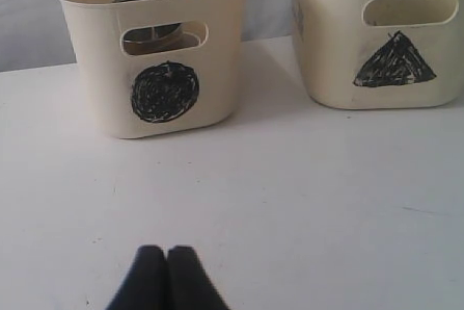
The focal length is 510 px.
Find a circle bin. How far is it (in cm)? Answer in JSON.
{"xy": [180, 86], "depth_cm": 49.0}
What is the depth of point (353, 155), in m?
0.468
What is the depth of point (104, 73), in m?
0.474
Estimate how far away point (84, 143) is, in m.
0.531
